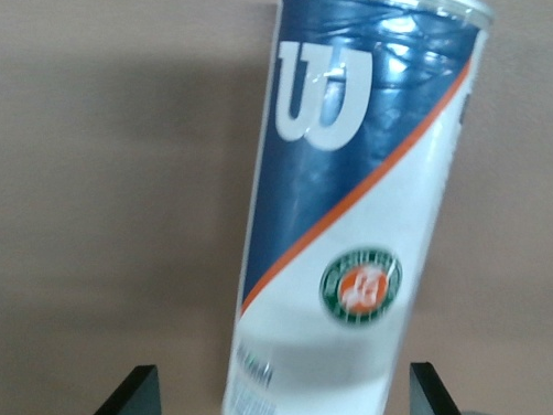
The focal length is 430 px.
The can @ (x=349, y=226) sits 7 cm from the gripper's fingertips.
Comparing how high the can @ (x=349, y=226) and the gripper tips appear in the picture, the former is higher.
